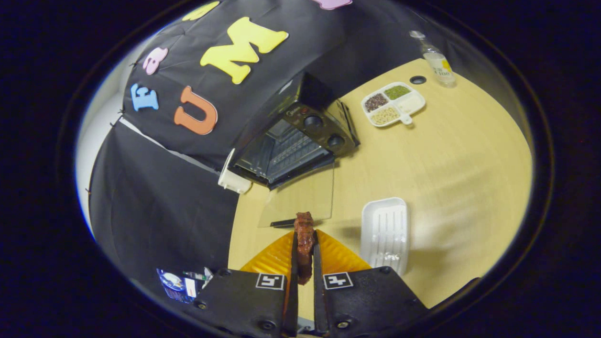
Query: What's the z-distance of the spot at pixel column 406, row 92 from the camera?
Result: The depth is 11.4 in.
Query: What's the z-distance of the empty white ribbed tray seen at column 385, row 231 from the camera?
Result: The depth is 8.2 in.
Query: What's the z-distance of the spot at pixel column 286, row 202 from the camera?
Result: The depth is 18.5 in.
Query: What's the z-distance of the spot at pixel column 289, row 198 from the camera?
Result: The depth is 18.5 in.
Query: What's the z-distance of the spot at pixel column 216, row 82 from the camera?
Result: The depth is 21.1 in.
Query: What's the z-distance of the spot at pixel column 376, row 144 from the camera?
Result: The depth is 13.1 in.
